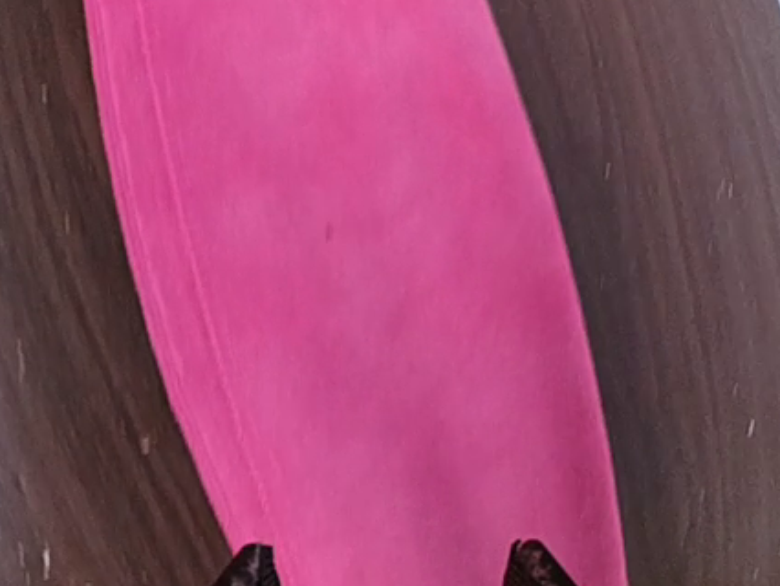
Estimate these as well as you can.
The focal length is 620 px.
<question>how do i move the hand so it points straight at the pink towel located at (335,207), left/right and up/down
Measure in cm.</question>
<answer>1.8 cm left, 1.4 cm up</answer>
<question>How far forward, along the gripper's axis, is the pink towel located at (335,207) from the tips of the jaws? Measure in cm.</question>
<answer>roughly 13.2 cm</answer>
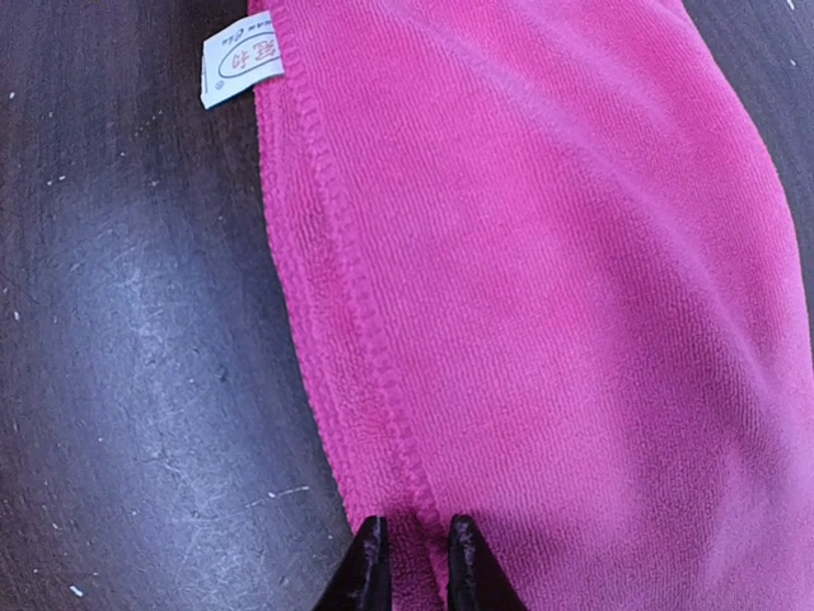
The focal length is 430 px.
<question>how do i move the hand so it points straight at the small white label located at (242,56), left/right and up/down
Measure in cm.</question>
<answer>4.9 cm left, 10.9 cm up</answer>
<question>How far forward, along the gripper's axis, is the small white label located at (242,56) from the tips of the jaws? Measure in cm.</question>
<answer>roughly 5.5 cm</answer>
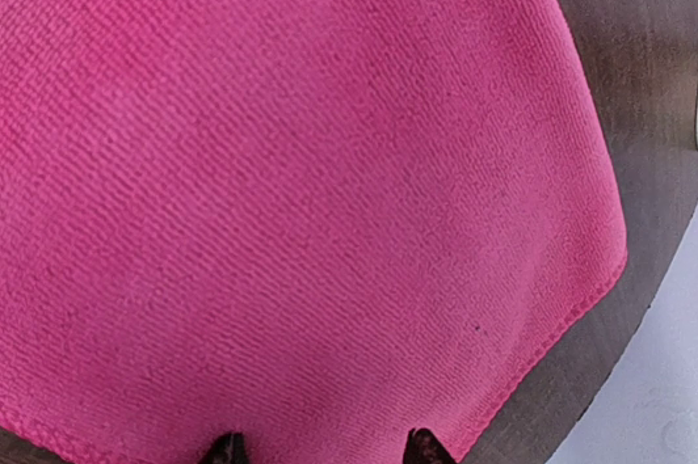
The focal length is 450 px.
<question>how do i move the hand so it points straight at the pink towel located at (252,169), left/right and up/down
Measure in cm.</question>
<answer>1.3 cm left, 6.4 cm up</answer>
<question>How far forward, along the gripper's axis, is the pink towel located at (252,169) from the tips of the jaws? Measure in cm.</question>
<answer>roughly 0.7 cm</answer>
